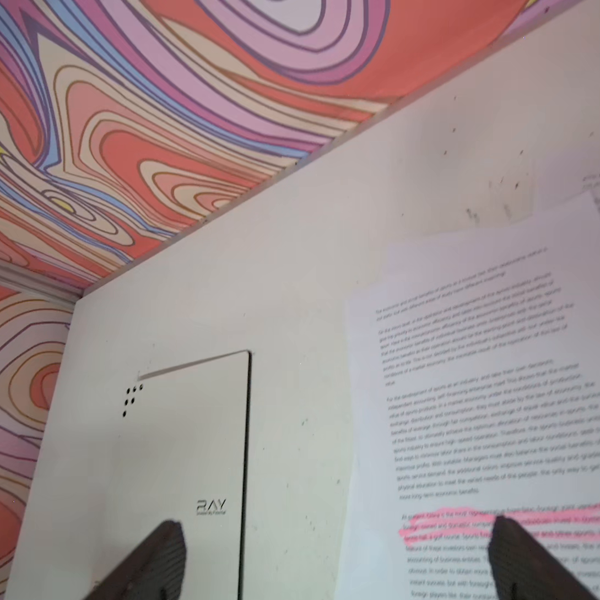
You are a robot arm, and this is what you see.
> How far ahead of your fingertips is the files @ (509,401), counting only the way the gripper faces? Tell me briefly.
146mm more.
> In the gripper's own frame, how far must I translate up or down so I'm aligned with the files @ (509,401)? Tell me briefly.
The gripper should go 70mm down.
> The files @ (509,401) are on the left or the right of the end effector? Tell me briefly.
right
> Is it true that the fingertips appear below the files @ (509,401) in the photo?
Yes.
